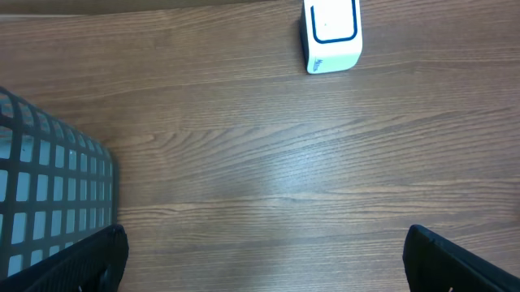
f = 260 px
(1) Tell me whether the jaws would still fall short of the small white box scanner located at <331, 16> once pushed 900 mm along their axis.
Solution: no
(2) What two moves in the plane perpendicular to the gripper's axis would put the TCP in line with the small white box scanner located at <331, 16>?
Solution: right by 11.1 cm, then up by 7.5 cm
